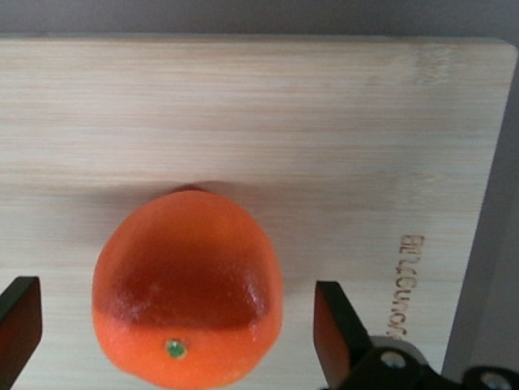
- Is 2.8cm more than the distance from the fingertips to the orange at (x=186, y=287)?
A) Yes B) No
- A
